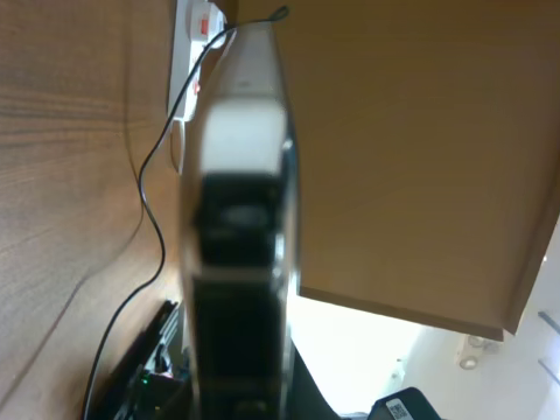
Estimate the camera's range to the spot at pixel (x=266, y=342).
Seen from the camera, the spot at pixel (x=266, y=342) lies at a depth of 6.1 cm.
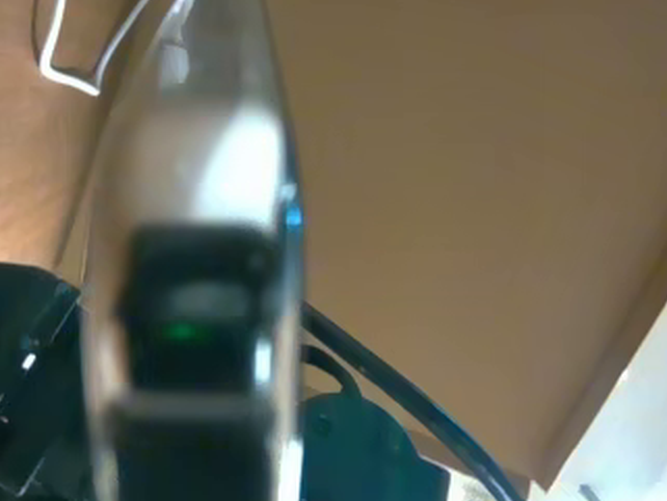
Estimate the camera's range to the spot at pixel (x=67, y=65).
Seen from the camera, the spot at pixel (x=67, y=65) lies at a depth of 61.9 cm.
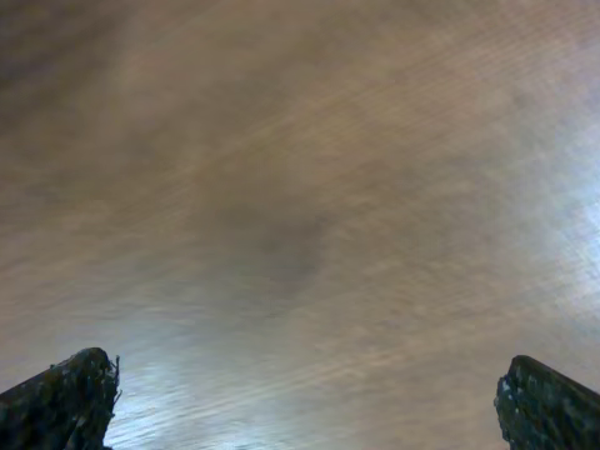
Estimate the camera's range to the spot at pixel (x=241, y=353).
Seen from the camera, the spot at pixel (x=241, y=353) lies at a depth of 18.5 cm.
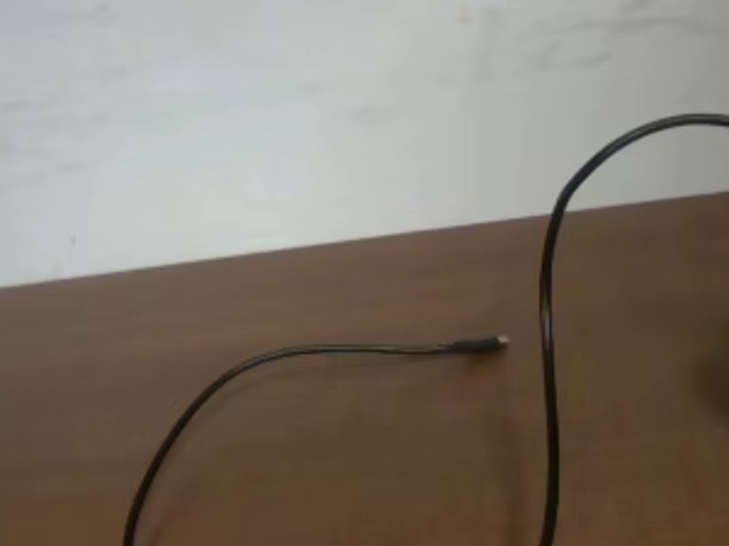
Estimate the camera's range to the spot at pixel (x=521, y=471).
Seen from the camera, the spot at pixel (x=521, y=471) lies at a depth of 35.9 cm.
